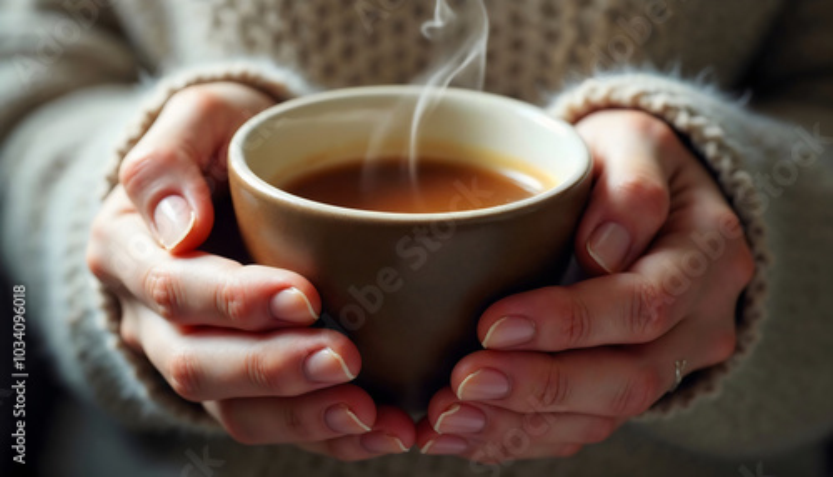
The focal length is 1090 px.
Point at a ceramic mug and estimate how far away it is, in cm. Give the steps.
Pixel: (409, 254)
Endpoints: (235, 204), (572, 237)
Size in the image = sqrt((572 - 235)**2 + (237 - 204)**2) = 339 px
Real size ~ 8.7 cm
Distance = focal length * real size / size in the image = 1090 * 8.7 / 339 = 28.0 cm
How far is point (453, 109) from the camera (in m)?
0.34
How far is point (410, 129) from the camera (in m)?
0.35
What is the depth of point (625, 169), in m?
0.31
